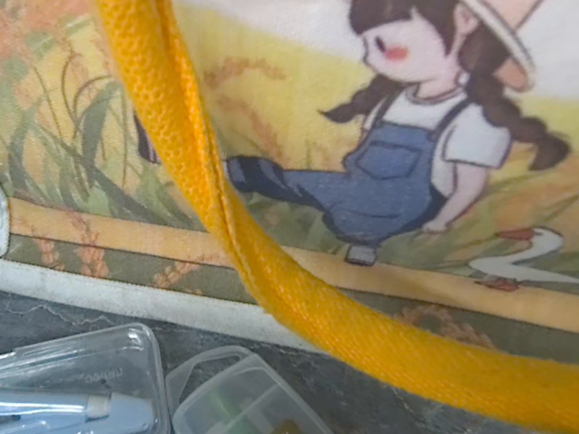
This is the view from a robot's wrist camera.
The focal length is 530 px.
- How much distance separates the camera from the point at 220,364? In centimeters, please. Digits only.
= 21.0
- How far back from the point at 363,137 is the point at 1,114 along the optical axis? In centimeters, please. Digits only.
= 2.5
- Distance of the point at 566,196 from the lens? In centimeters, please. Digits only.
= 14.8
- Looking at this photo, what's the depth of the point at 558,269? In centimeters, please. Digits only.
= 18.6
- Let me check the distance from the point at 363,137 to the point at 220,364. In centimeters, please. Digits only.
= 11.0
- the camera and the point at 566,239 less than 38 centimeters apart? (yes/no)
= Yes
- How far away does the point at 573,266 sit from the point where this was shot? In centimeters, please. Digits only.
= 17.9
